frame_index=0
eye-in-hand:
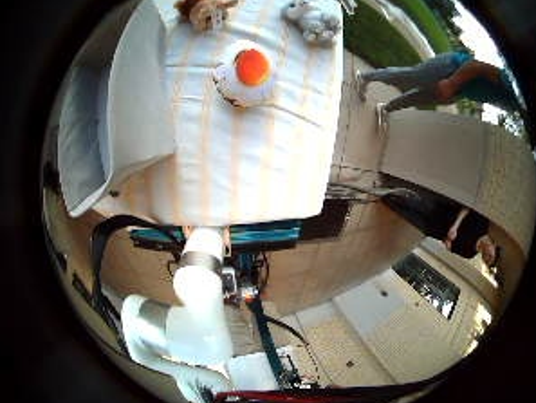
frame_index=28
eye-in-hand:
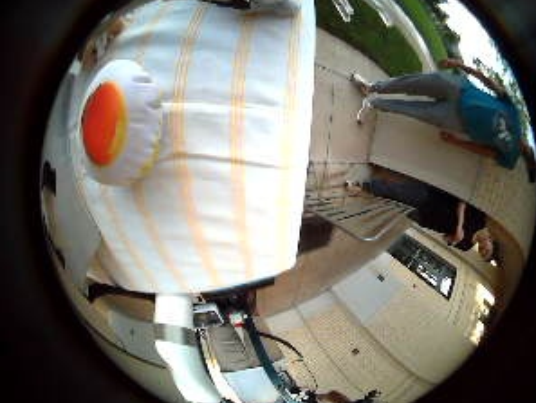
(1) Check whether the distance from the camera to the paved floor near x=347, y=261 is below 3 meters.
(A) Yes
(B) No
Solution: (A)
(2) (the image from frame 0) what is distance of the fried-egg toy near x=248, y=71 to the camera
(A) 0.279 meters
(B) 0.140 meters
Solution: (B)
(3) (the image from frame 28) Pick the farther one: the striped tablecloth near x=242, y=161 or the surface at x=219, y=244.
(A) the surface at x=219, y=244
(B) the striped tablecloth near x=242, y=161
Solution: (A)
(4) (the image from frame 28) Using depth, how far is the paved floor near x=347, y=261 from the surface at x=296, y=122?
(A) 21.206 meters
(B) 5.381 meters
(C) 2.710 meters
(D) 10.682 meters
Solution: (C)
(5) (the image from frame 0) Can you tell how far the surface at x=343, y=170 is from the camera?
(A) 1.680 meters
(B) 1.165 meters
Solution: (B)
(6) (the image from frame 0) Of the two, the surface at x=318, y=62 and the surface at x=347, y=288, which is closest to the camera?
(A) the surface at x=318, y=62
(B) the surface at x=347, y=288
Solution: (A)
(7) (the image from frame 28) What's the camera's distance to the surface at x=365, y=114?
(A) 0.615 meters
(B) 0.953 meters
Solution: (B)
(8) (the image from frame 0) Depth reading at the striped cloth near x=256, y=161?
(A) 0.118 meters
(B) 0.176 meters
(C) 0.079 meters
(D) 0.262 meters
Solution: (D)
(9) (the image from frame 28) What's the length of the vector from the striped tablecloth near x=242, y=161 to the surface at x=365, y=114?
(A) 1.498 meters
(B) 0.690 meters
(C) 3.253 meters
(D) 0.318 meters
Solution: (A)
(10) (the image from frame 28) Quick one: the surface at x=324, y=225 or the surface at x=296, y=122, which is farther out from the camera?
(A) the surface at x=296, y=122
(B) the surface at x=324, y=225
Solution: (B)
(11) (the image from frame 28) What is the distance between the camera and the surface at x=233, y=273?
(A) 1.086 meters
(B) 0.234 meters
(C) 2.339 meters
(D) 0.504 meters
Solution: (B)
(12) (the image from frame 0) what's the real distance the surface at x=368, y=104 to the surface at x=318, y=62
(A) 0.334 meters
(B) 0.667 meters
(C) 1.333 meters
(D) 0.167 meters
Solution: (C)
